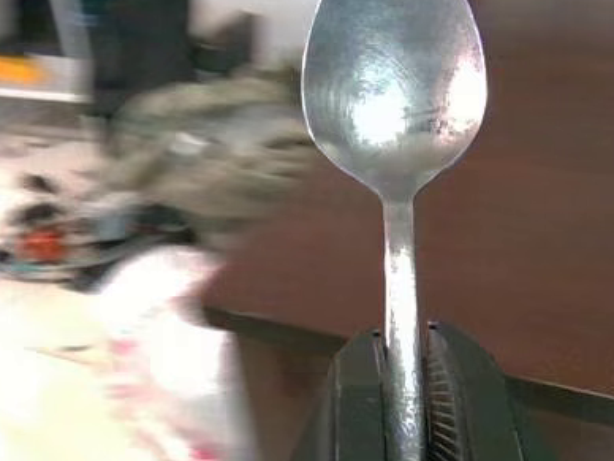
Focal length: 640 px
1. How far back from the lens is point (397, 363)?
9 centimeters
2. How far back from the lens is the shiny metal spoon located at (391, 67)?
12 centimeters
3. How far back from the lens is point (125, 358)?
102 centimeters
